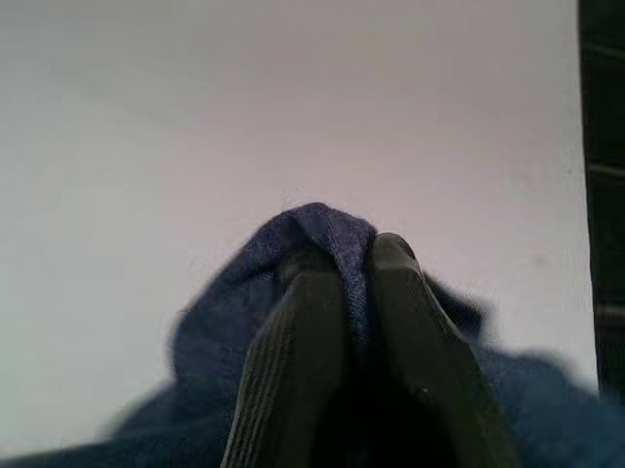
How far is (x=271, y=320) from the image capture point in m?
0.068

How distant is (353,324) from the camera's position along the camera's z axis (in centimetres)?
7.0

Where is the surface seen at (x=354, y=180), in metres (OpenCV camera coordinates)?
(0.023, -0.027, 0.226)

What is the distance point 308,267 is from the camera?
0.075 m

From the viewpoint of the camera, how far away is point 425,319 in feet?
0.207

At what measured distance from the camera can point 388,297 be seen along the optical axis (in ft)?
0.216

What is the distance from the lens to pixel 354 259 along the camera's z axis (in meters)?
0.081

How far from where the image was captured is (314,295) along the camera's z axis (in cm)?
6.7

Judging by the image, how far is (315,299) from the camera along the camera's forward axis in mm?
67

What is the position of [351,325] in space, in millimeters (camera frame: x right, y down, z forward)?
(6, 17, 69)

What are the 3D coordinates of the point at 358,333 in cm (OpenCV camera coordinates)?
(0.8, 1.8, 6.9)

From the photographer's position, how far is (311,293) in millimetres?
68
